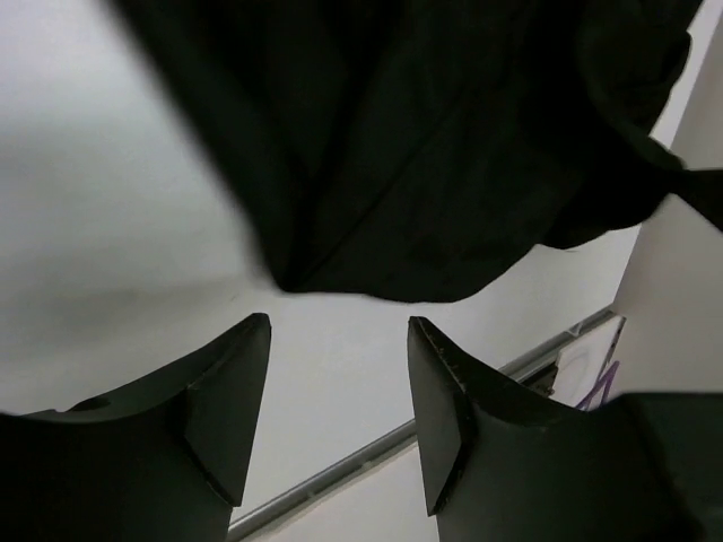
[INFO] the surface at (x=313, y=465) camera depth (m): 0.351
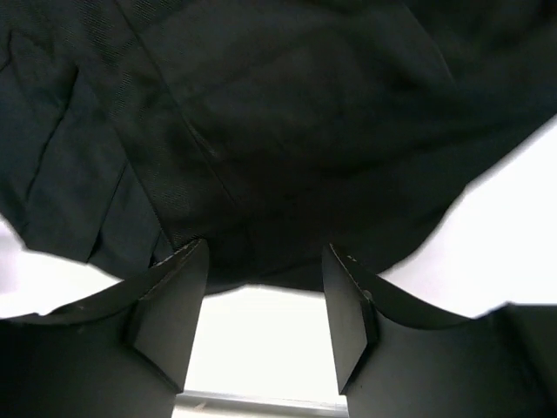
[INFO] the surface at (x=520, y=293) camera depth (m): 0.260
